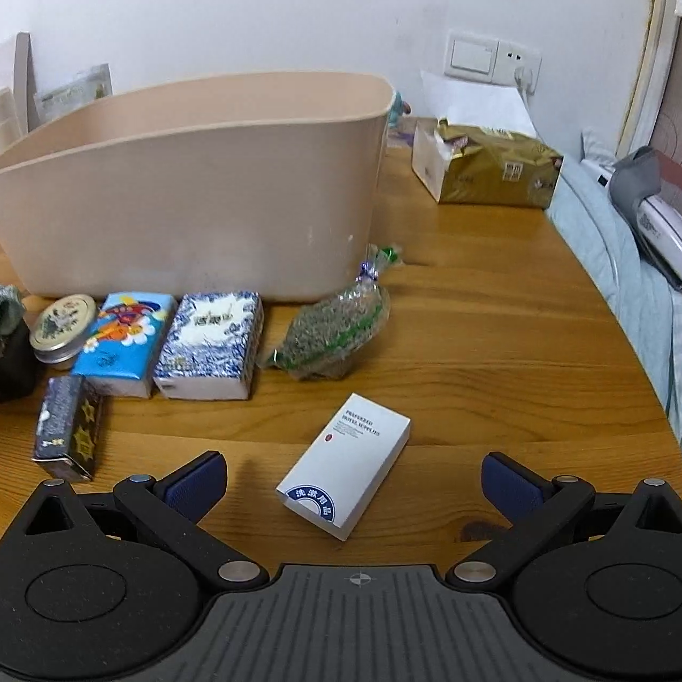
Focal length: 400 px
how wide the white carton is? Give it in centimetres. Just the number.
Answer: 3.4
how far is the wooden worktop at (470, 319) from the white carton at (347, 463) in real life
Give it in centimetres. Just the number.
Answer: 13.4
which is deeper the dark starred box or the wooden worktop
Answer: wooden worktop
